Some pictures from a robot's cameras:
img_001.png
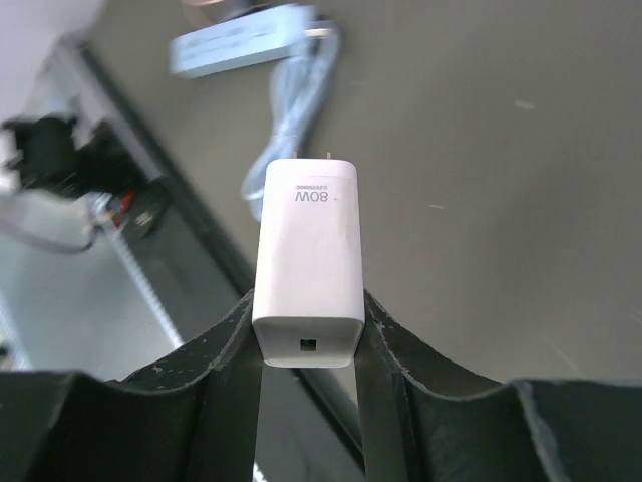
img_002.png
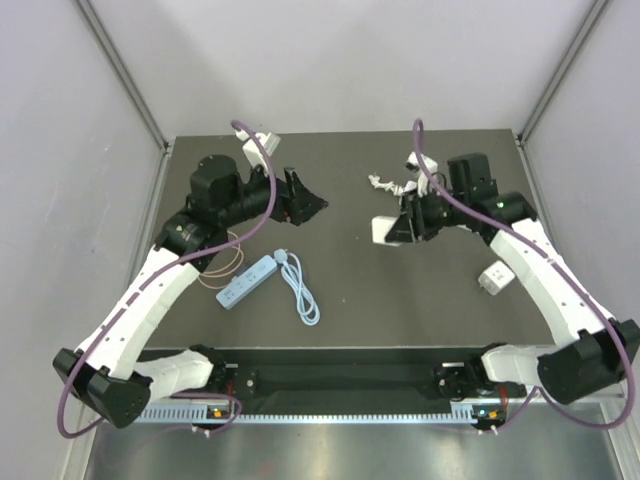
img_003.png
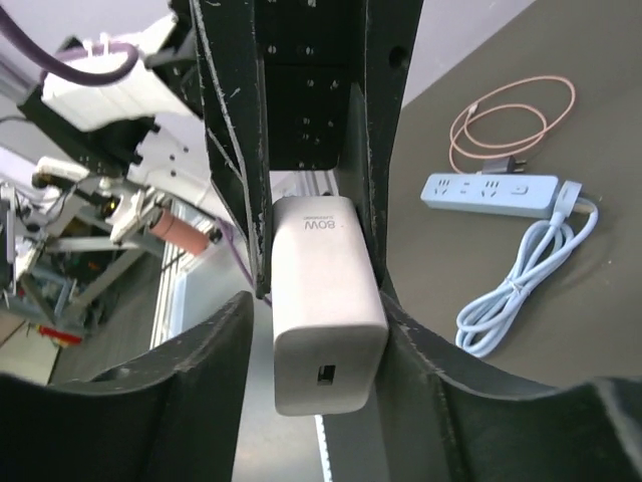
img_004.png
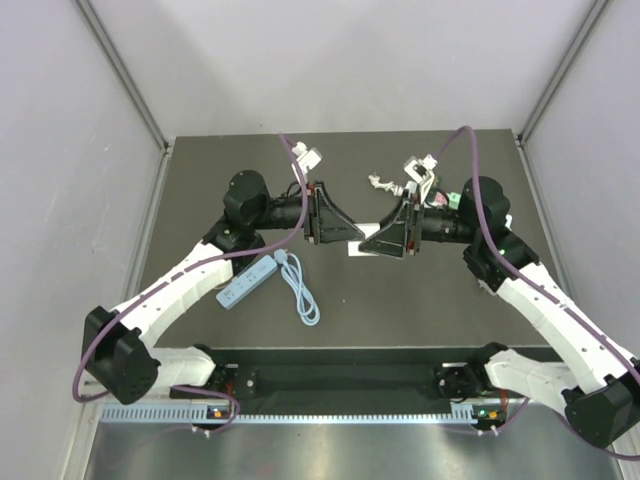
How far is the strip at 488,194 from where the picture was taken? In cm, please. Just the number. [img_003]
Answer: 48.4
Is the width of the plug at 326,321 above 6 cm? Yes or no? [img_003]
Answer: No.
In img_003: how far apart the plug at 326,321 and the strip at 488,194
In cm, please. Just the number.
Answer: 44.2
